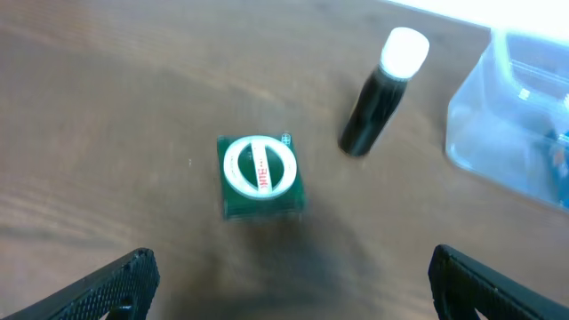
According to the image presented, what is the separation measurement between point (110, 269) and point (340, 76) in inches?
13.02

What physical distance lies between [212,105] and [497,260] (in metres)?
0.292

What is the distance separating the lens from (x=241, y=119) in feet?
0.933

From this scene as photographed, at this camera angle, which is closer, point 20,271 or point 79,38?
point 20,271

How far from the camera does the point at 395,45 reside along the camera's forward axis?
20.6cm

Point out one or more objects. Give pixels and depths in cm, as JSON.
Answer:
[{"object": "small green box", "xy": [259, 176], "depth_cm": 21.7}]

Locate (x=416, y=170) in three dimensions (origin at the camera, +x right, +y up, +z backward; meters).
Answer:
(0.129, -0.010, -0.284)

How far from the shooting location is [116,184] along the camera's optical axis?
0.727 feet

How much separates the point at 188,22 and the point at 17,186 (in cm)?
26.5

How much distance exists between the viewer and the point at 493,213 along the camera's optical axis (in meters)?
0.268

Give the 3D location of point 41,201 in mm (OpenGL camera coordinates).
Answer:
(-175, -29, -204)

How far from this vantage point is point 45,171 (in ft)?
0.715

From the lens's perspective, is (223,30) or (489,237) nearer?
(489,237)

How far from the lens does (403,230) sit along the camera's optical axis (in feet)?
0.791

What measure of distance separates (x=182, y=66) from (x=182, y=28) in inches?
3.01

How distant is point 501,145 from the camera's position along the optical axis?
0.811 ft

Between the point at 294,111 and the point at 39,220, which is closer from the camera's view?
the point at 39,220

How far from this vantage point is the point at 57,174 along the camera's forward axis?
0.218m
